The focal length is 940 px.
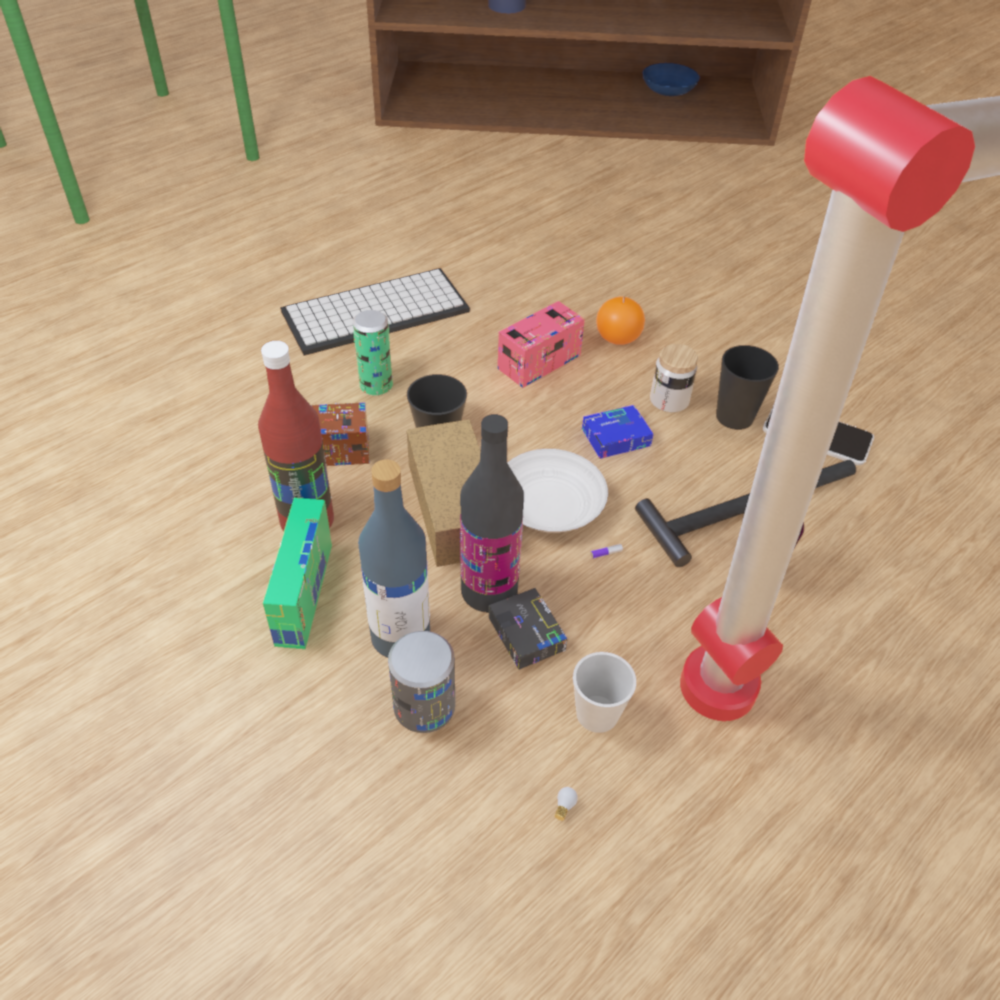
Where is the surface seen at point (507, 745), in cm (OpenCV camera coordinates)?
(0.9, 28.6, 109.6)

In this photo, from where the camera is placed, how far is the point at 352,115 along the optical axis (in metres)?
2.123

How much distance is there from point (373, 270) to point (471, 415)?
42.7 cm

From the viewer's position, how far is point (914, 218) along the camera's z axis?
61.6 cm

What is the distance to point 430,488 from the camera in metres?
1.263

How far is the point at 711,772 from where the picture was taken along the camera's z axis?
1.080 m

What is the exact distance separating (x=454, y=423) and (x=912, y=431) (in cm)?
72.2

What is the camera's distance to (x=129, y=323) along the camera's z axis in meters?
1.600

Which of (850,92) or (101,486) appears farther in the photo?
(101,486)

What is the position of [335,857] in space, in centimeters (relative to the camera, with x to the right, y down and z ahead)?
(-17.5, 38.1, 100.3)

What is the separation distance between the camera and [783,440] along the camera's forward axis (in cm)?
79.9

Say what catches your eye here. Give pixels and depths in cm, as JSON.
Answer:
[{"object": "can", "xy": [422, 681], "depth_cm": 102.4}, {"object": "keyboard", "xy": [389, 297], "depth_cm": 164.2}]

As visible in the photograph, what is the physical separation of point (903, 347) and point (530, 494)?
0.743 meters

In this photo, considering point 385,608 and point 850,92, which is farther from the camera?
point 385,608

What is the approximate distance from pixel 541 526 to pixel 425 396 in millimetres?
283

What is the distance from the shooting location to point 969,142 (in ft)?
1.937

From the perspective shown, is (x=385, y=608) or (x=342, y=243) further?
(x=342, y=243)

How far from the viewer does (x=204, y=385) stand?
150.0cm
